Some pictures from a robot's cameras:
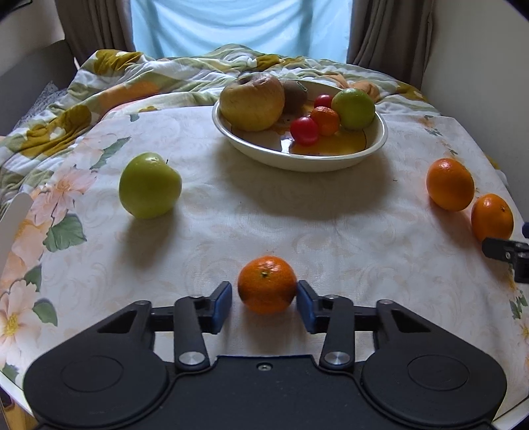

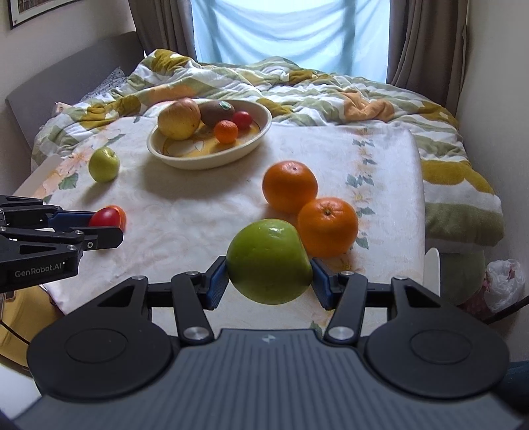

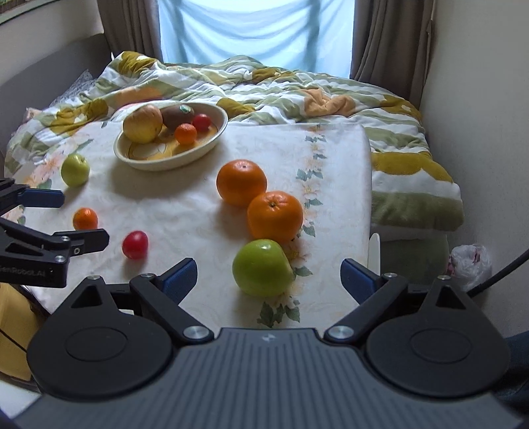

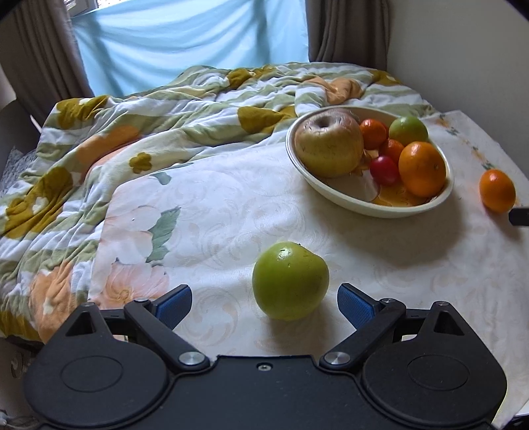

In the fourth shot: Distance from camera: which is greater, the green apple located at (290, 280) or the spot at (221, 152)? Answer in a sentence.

Between the green apple located at (290, 280) and the spot at (221, 152), the more distant from the lens is the spot at (221, 152).

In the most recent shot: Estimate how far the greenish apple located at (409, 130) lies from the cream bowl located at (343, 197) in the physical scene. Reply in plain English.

Straight-line distance, the cream bowl located at (343, 197) to the greenish apple located at (409, 130): 0.141 m.

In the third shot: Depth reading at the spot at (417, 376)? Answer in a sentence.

The depth at the spot at (417, 376) is 0.036 m.

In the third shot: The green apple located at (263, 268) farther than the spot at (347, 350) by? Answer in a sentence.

From the camera, the green apple located at (263, 268) is more distant than the spot at (347, 350) by 0.139 m.

